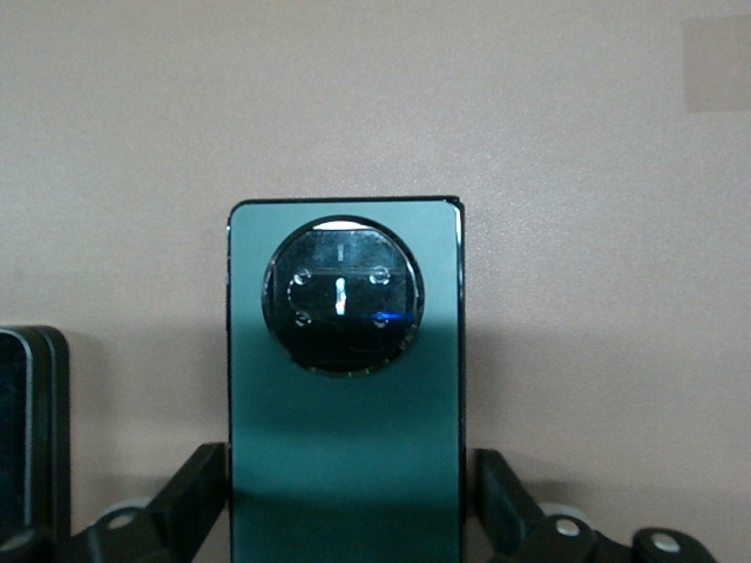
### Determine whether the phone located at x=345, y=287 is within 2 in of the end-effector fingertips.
no

